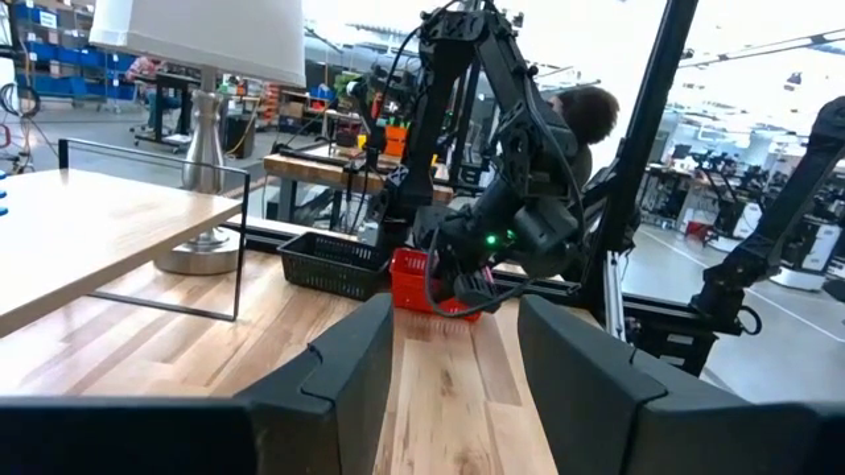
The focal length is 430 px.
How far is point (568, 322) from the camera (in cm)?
8.6
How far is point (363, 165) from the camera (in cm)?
187.9
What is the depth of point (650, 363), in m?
0.069
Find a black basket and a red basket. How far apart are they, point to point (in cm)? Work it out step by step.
Black basket: at (333, 264), depth ≈ 61.5 cm
Red basket: at (409, 259), depth ≈ 65.7 cm
Gap in the image plane ≈ 10.9 cm
Depth gap = 65.7 − 61.5 = 4.2 cm
Distance = √(gap in the image plane² + depth gap²) = √(10.9² + 4.2²) = 11.7 cm
